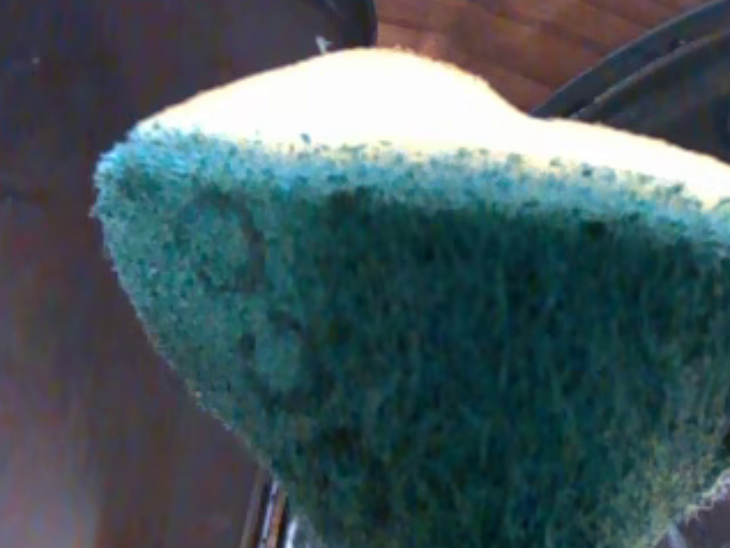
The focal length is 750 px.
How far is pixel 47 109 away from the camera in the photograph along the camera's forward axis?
0.204 meters

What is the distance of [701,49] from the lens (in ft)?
0.577

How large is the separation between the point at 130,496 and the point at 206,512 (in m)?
0.020

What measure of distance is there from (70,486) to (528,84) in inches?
6.37

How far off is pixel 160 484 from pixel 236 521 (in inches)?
0.88

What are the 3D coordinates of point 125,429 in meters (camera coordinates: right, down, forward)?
(-0.062, 0.041, 0.209)

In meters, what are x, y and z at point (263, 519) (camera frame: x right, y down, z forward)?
(-0.027, 0.067, 0.209)

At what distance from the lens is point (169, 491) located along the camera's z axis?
21.0 centimetres

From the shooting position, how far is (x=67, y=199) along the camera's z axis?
0.674 ft

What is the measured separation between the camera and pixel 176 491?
210 millimetres

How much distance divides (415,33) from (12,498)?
0.532ft

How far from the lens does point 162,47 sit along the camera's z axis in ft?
0.656

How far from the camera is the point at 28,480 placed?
0.212 meters

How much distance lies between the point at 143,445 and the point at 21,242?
0.198 ft

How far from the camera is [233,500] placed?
209mm

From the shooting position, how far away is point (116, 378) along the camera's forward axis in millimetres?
208

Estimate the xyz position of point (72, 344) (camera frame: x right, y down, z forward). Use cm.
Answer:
(-7.4, 1.9, 20.8)

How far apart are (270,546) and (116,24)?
0.141m
